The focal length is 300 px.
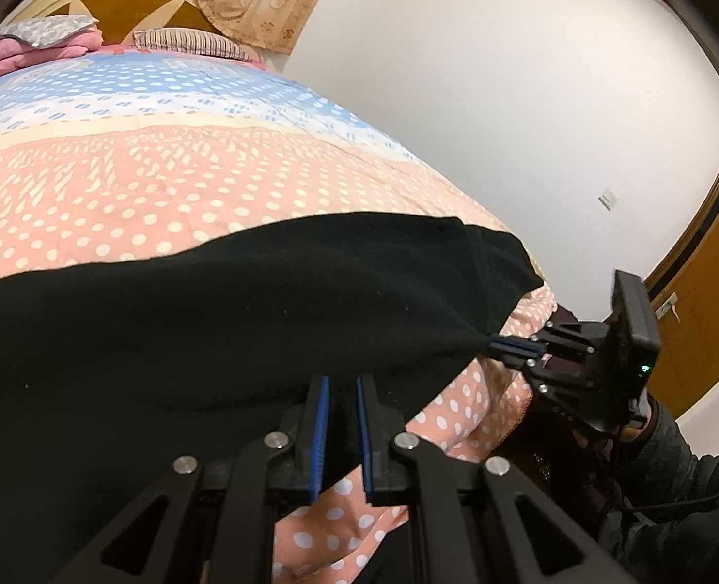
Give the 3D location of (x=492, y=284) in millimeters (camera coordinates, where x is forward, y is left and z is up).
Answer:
(330, -158, 10)

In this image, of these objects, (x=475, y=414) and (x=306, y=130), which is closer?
(x=475, y=414)

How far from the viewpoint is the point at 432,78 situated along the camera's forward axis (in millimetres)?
1372

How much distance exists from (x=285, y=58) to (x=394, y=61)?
0.73 m

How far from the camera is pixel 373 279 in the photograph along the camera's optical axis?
185 mm

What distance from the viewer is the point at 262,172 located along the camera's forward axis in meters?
0.24

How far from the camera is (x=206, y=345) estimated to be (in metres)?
0.12

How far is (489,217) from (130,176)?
62.4 centimetres

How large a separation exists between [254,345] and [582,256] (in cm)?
164.1

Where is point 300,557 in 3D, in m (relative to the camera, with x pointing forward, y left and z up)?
(0.091, 0.024, -0.118)

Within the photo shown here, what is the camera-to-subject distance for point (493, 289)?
32.6 cm

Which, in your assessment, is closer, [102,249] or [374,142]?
[102,249]

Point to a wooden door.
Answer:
(694,317)

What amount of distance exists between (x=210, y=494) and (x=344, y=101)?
2.21m

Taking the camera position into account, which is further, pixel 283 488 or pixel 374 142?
pixel 374 142

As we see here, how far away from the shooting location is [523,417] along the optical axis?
316 millimetres

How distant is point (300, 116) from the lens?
55.0 centimetres

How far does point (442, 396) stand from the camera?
20.0 cm
